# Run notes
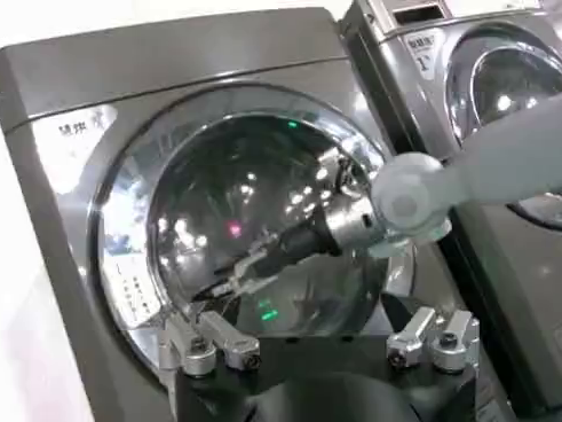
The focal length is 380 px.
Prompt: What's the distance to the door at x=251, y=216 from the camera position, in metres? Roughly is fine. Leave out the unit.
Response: 0.72

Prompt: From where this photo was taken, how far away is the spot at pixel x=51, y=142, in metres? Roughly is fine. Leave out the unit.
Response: 0.62

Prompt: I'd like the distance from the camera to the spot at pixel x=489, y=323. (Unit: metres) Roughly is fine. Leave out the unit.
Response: 0.82

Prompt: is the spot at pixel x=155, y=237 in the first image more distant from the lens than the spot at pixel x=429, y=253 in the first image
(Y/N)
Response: N.

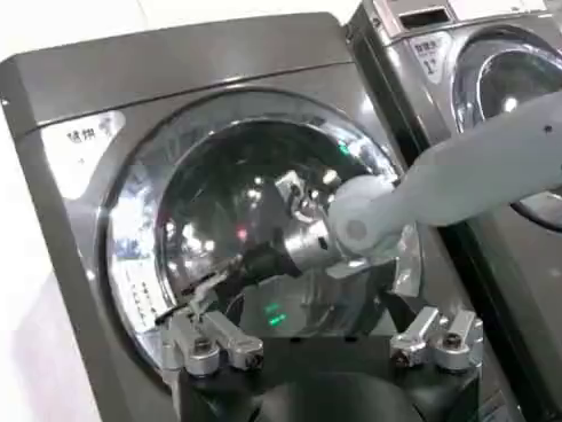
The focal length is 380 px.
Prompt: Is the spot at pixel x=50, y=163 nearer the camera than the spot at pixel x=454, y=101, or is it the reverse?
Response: spot at pixel x=50, y=163

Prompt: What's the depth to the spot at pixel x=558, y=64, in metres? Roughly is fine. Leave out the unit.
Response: 1.10

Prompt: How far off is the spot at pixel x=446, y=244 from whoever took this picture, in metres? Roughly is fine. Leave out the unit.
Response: 0.86

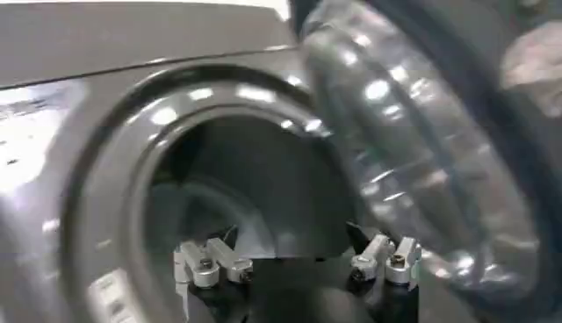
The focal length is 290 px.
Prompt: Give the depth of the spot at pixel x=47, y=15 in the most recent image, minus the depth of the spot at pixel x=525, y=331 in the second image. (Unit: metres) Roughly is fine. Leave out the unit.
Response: -0.32

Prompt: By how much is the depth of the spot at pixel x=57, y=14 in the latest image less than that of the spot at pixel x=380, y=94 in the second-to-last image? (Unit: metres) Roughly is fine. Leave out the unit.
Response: 0.48

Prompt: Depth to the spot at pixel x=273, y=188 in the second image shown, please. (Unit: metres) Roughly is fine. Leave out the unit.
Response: 0.72

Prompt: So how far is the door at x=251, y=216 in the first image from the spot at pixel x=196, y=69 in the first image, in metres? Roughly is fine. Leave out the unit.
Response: 0.31

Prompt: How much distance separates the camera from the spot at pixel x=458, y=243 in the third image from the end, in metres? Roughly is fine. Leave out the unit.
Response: 0.84

